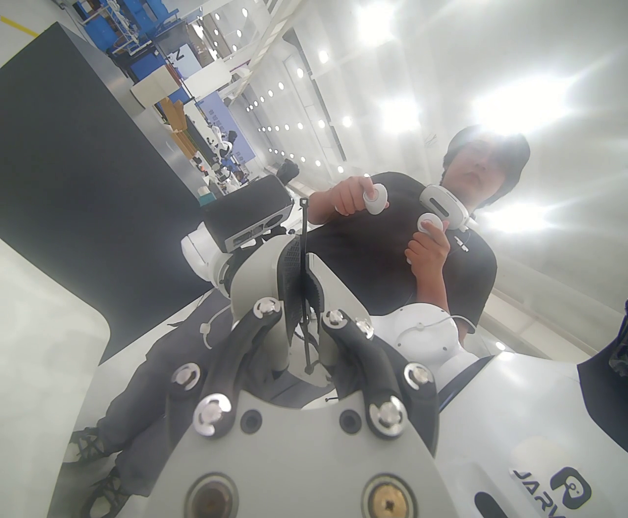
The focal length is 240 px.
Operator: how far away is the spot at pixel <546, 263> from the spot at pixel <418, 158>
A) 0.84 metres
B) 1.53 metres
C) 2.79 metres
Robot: C)
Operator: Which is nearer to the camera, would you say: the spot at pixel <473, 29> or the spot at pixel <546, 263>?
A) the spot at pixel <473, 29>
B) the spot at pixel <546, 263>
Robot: A)
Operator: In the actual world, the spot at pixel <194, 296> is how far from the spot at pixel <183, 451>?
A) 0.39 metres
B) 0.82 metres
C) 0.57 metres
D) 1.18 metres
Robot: B)
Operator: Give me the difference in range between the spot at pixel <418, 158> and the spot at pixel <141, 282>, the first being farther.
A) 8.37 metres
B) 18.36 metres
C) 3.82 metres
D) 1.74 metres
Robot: C)
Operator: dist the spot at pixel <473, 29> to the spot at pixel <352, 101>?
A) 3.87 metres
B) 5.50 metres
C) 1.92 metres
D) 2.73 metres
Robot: D)
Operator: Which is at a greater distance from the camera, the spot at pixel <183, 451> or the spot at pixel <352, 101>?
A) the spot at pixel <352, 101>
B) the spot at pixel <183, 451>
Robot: A)
